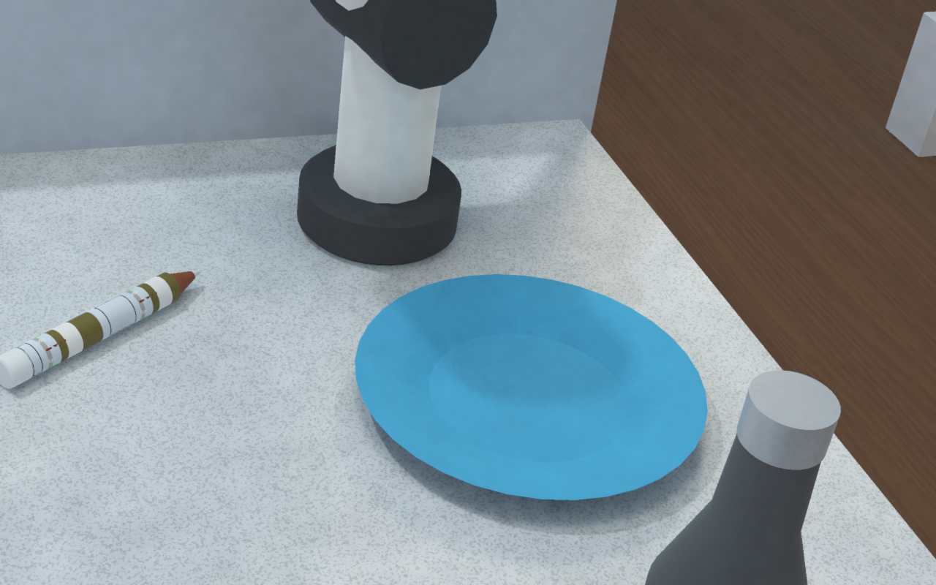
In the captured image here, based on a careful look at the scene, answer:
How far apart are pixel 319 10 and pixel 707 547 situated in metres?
0.489

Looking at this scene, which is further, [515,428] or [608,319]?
[608,319]

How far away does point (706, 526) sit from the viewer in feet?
1.609

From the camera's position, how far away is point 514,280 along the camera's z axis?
0.880 metres

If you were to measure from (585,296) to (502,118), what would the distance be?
24.6cm

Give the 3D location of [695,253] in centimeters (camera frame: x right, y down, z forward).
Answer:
(40.3, -6.9, 252.5)

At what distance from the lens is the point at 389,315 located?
834 millimetres

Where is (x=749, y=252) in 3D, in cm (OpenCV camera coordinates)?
(50.4, -7.1, 254.9)

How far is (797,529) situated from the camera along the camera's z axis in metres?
0.480

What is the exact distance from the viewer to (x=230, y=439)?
75.5 centimetres

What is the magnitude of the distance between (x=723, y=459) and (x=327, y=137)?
1.305ft

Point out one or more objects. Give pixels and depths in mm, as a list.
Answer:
- marker [91, 327]: 792 mm

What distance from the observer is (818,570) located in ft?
2.395

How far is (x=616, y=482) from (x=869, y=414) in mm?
1563

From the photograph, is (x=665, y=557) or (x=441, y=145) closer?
(x=665, y=557)

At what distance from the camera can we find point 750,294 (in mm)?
2439

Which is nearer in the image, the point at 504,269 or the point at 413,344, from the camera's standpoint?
the point at 413,344

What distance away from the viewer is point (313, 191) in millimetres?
901
